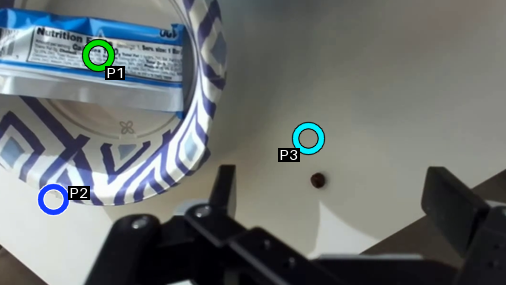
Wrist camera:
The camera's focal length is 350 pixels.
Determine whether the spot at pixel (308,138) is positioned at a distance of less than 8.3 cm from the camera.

No

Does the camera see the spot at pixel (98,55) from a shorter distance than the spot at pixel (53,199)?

Yes

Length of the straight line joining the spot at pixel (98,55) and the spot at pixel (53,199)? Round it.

13 cm

